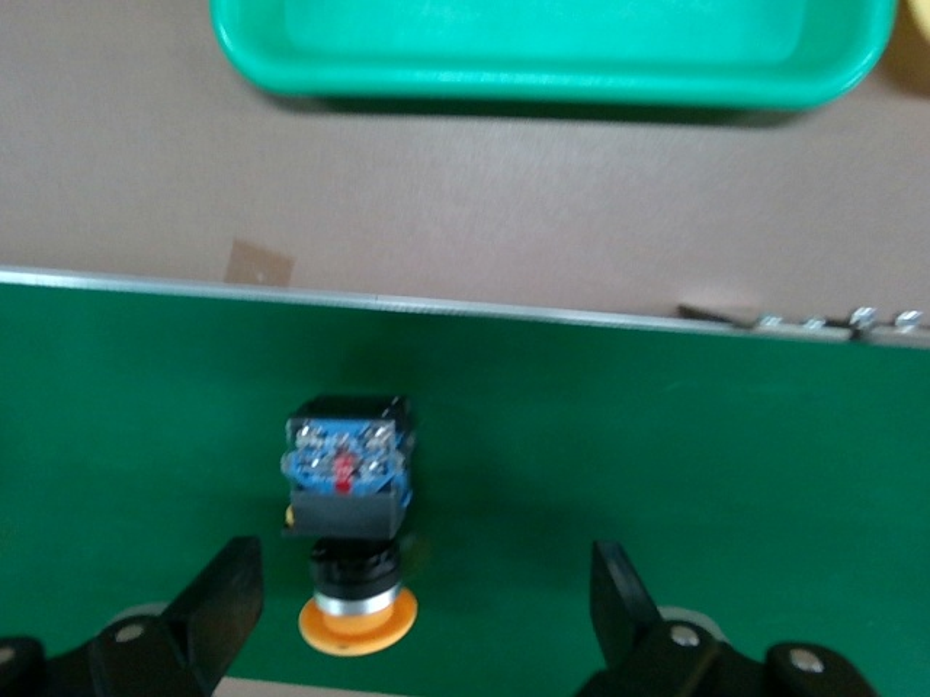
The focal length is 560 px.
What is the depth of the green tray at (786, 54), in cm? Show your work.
Actual size ≈ 24.5 cm
Edge pixels: (225, 53), (881, 53)
Size in the image = 881 - 225 = 656 px
Distance from the camera = focal length × actual size / size in the image = 560 × 24.5 / 656 = 20.9 cm
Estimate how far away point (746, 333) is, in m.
0.18
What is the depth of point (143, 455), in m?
0.20
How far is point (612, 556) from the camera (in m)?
0.14
